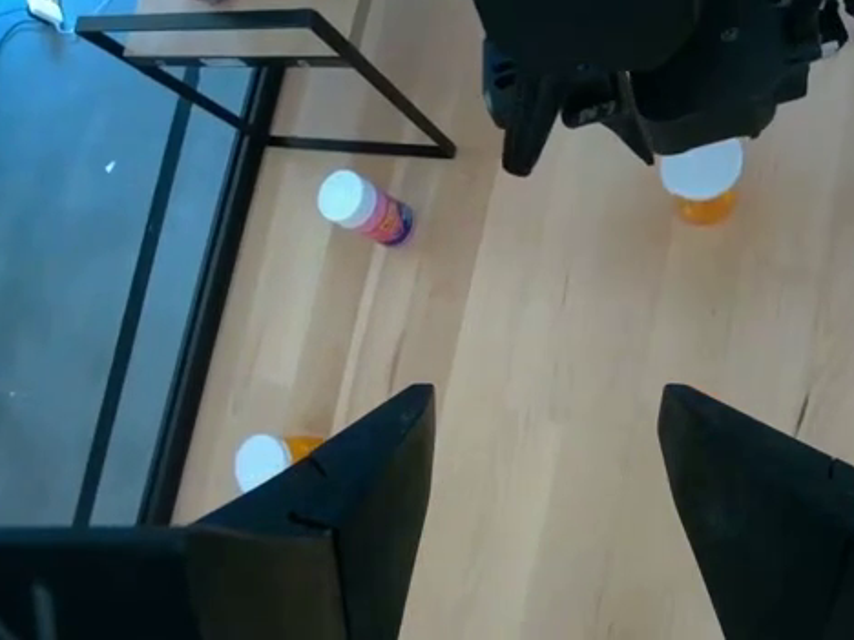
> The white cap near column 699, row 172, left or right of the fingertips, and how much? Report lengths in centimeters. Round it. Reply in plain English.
Roughly 11 centimetres to the right for the white cap near column 699, row 172.
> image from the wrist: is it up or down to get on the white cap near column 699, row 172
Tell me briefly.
Needs to go up.
